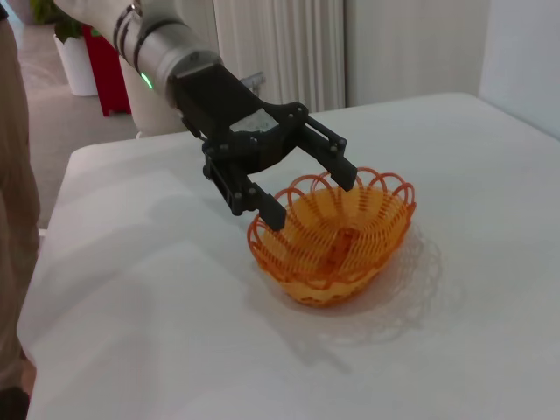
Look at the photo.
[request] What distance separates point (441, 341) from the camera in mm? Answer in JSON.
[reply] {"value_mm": 358}
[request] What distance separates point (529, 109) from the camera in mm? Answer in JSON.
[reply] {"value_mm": 696}
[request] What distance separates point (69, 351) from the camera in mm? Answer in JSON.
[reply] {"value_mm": 376}
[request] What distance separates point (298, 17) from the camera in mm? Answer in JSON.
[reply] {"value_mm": 1704}
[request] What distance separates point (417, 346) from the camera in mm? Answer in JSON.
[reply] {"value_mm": 355}
